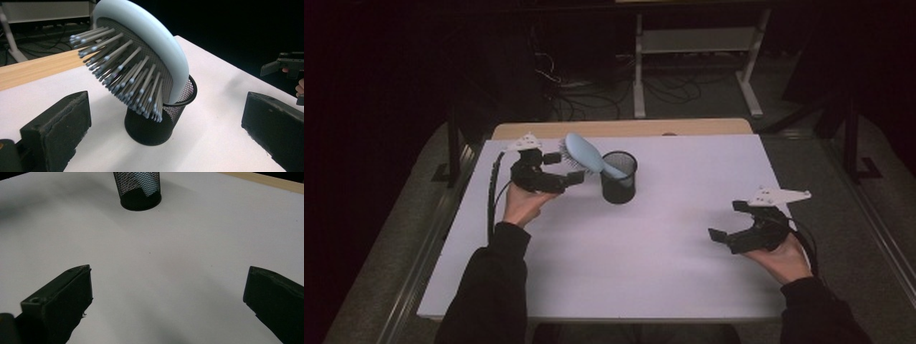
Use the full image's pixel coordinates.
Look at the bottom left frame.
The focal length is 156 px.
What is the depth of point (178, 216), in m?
0.27
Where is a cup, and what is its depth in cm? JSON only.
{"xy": [138, 189], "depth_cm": 26.5}
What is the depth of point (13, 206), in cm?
35.5
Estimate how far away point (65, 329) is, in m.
0.07
